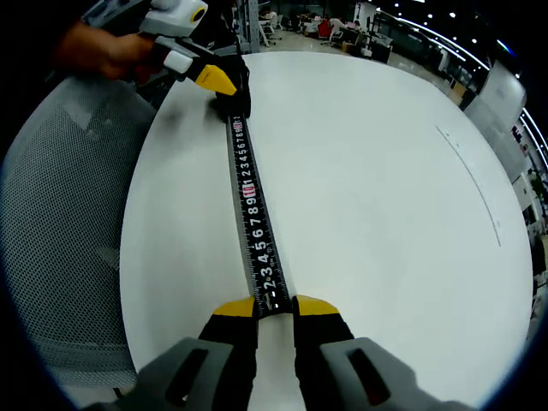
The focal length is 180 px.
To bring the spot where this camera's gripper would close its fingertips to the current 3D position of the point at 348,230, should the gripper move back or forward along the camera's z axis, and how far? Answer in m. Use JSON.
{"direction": "forward", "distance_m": 0.026}

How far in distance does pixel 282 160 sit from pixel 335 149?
66 millimetres

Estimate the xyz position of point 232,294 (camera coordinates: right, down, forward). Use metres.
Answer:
(-0.034, 0.065, 0.127)

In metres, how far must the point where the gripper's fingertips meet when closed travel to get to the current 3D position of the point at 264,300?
0.020

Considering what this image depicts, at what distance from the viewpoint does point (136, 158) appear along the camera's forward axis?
8.70 inches

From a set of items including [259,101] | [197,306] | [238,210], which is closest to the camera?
[197,306]

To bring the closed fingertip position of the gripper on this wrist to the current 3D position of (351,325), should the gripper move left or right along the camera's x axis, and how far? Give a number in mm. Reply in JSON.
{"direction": "right", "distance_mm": 55}

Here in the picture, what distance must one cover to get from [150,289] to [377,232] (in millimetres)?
216

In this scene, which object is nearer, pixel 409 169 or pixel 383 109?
pixel 409 169

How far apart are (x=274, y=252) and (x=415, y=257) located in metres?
0.141

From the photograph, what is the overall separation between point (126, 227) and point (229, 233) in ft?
0.422

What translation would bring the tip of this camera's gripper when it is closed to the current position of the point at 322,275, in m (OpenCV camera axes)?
(0.032, -0.011, 0.009)

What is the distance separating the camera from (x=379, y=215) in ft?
0.518

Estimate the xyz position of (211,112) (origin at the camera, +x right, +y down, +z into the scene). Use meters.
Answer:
(-0.100, -0.152, 0.236)

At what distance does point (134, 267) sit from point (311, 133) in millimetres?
252

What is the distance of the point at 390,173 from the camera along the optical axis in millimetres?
183

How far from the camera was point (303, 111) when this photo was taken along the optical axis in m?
0.232

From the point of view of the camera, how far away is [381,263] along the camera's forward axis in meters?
0.137

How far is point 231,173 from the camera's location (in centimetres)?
17.4

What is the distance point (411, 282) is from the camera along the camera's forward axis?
0.126 metres

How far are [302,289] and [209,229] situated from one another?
9.3 centimetres

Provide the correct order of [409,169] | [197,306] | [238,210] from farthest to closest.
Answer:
1. [409,169]
2. [238,210]
3. [197,306]

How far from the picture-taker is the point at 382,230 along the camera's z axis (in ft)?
0.495

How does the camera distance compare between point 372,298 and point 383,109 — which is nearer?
point 372,298

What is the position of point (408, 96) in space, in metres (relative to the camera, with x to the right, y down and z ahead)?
(0.360, -0.315, 0.318)

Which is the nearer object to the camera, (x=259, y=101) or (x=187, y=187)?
(x=187, y=187)

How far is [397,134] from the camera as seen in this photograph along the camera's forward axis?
22.2 centimetres
